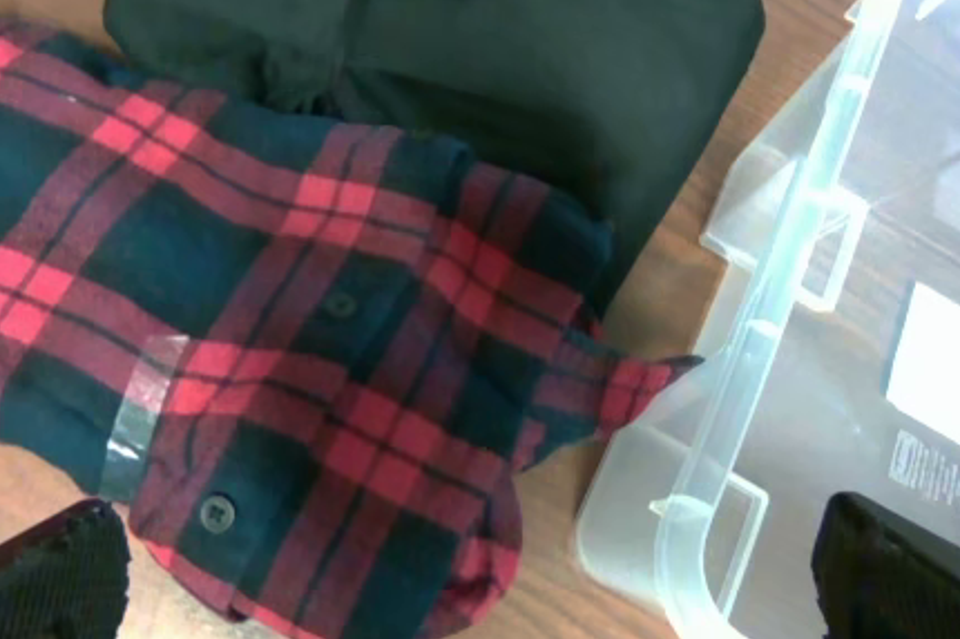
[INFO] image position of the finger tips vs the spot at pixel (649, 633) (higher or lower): higher
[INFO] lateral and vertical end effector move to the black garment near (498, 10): right by 2.0cm and up by 3.7cm
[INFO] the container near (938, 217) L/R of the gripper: right
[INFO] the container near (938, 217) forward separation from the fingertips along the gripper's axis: 27.7cm
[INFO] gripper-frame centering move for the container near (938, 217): right by 24.9cm and down by 6.3cm
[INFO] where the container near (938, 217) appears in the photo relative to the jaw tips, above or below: above
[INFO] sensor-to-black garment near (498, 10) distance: 32.5cm
